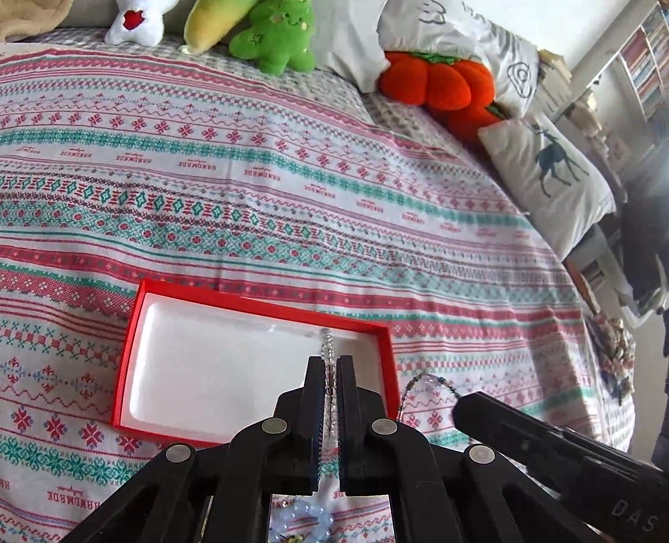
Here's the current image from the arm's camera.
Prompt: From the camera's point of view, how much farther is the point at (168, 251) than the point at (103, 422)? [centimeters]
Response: 8.6 centimeters

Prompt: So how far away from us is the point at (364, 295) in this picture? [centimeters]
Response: 31.1 centimeters

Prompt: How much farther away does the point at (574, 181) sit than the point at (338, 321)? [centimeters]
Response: 36.1 centimeters

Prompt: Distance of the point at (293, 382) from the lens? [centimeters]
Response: 20.0 centimeters

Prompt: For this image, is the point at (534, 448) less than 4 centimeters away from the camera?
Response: no

